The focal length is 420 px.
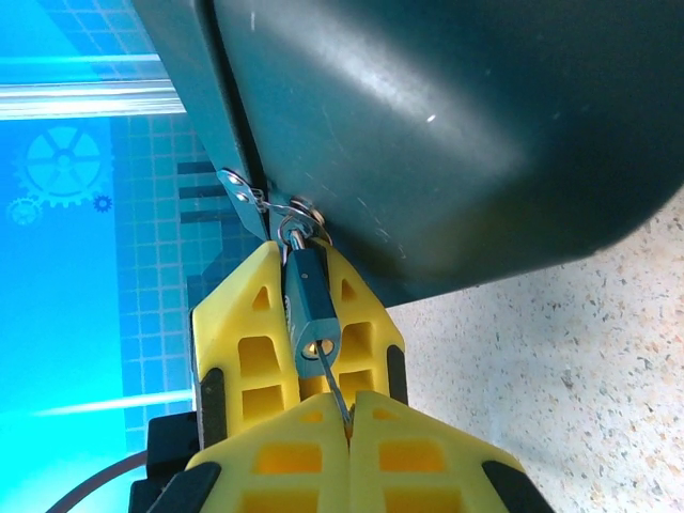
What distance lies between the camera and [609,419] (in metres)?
0.16

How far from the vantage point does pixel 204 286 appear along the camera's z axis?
694mm

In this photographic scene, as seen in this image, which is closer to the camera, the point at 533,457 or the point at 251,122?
the point at 251,122

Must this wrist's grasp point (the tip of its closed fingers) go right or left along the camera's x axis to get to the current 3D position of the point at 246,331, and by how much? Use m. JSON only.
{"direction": "left", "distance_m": 0.026}

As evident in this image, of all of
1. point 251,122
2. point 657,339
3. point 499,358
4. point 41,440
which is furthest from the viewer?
point 41,440

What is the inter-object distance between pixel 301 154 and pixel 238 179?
3.8 cm

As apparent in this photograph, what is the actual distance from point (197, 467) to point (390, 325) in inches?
2.67

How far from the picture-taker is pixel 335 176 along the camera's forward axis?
0.09 metres

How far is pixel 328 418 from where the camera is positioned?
0.258ft

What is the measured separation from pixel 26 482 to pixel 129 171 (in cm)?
50.7

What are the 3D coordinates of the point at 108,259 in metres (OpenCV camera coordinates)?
(-0.386, -0.003, 0.683)

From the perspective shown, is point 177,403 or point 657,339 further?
point 177,403

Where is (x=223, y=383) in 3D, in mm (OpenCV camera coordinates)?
(-30, 30, 104)

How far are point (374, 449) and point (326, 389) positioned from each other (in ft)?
0.15

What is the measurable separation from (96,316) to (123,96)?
367 millimetres

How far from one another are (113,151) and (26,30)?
0.20m

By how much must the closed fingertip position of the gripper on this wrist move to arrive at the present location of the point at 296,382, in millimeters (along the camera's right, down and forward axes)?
(-14, -3, 17)

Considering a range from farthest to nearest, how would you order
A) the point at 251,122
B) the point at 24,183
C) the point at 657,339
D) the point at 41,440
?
the point at 24,183, the point at 41,440, the point at 657,339, the point at 251,122

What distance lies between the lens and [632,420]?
0.492ft

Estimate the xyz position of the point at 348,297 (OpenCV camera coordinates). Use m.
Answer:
(0.001, 0.010, 0.116)

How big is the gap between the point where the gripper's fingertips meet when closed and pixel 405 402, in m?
0.03

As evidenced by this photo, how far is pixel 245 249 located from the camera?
2.327 feet

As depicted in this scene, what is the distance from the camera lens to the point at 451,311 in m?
0.32

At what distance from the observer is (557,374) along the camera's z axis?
0.19 metres

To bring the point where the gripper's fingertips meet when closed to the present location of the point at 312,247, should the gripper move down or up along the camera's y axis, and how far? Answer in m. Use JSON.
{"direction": "up", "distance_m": 0.038}

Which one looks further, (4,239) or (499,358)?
(4,239)

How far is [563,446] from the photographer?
192 mm
